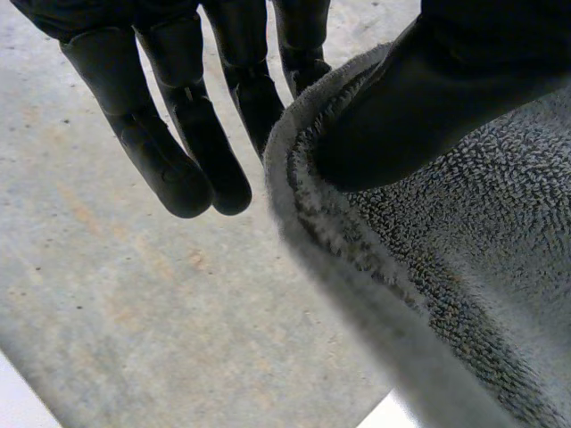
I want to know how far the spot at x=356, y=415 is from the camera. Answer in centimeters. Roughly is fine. 62 cm.
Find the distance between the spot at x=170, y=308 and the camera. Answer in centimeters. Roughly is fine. 59 cm.
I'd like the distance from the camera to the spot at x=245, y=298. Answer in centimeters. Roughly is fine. 61 cm.
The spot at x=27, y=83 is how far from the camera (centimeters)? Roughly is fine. 60 cm.
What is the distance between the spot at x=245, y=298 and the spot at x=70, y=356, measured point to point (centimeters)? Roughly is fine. 29 cm.
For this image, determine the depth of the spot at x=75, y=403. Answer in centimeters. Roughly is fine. 55 cm.
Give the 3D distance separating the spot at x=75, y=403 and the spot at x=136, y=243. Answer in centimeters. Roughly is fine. 27 cm.
